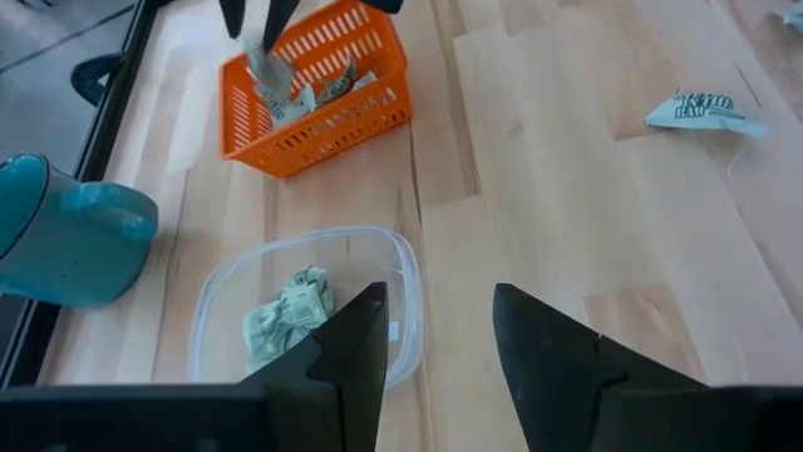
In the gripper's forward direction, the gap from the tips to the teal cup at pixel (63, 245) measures 18 centimeters.
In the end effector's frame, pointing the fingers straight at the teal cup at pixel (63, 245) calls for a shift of 27 centimeters left and 6 centimeters down.
